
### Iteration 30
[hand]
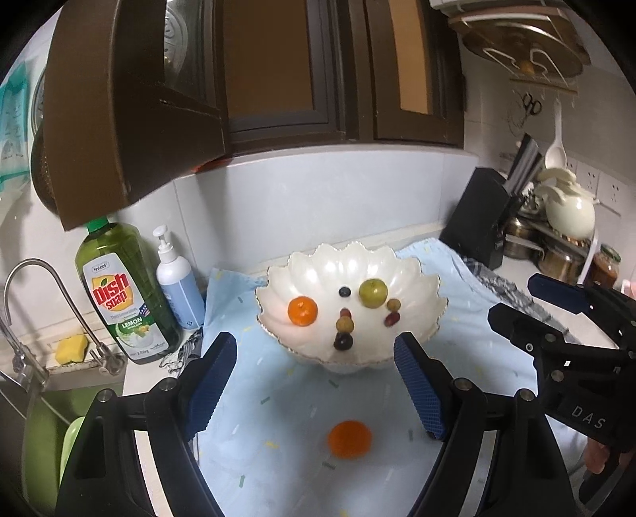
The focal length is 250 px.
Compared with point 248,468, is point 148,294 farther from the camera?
yes
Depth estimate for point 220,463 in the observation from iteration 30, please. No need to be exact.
The distance between the lens and point 220,463 in the observation from iteration 30 is 19 cm.
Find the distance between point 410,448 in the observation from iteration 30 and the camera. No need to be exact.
The z-distance from the camera to point 410,448 in the observation from iteration 30 is 20 cm.

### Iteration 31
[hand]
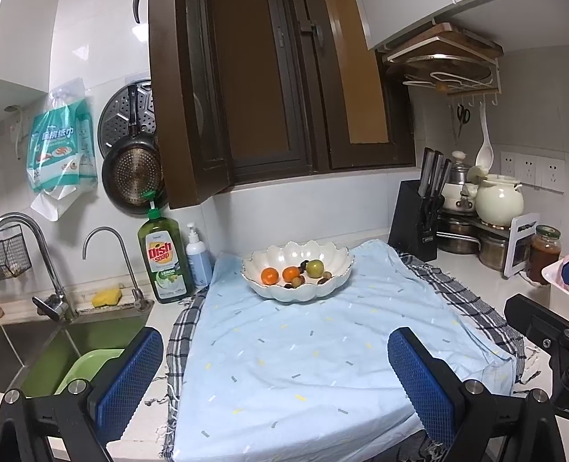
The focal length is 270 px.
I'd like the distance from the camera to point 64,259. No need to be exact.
Point 64,259 is at a depth of 68 cm.
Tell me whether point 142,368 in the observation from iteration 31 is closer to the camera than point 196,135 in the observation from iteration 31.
yes
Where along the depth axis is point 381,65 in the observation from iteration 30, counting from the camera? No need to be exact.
Measured from the camera, point 381,65 in the observation from iteration 30 is 39 cm away.
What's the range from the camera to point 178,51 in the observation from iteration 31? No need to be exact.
Point 178,51 in the observation from iteration 31 appears at a camera distance of 39 cm.
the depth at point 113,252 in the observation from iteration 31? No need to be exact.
The camera is separated from point 113,252 in the observation from iteration 31 by 72 cm.
